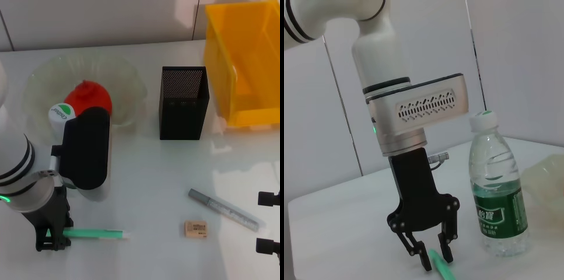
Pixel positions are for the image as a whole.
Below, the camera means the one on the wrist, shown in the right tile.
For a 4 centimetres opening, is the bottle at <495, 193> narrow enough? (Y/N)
N.
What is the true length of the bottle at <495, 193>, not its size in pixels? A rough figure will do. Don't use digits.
Eighteen centimetres.
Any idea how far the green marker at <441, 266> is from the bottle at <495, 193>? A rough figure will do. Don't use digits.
Eleven centimetres.
